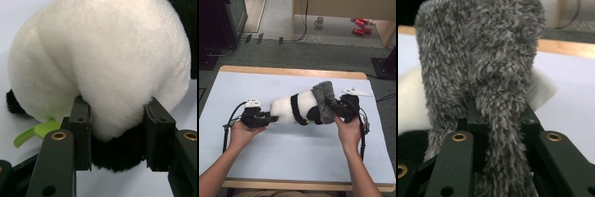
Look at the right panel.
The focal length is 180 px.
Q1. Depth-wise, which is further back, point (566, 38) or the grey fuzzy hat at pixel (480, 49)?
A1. point (566, 38)

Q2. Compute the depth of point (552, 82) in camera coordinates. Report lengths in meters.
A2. 0.307 m

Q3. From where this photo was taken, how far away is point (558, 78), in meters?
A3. 0.311 m

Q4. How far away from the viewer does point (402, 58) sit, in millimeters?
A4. 419 mm

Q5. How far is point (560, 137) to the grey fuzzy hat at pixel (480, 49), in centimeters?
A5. 5.3 cm

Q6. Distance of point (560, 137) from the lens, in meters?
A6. 0.076 m

